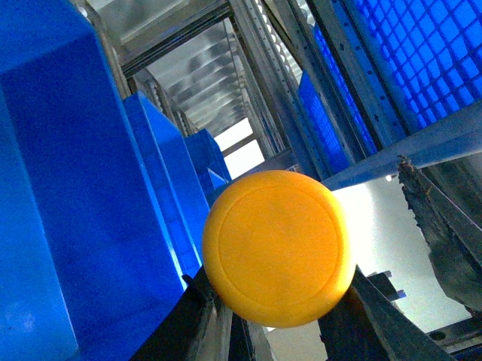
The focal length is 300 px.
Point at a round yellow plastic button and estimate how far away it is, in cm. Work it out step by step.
Position in the image: (279, 249)
Edge pixels: (263, 171), (290, 327)
Span in the image = √((290 − 263)² + (327 − 171)²) = 158 px
True span ≈ 3.6 cm
Distance from the camera = focal length × true span / span in the image = 300 × 3.6 / 158 = 6.8 cm
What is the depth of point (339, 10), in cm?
43.7
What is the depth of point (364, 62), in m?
0.412
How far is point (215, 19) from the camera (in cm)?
137.1
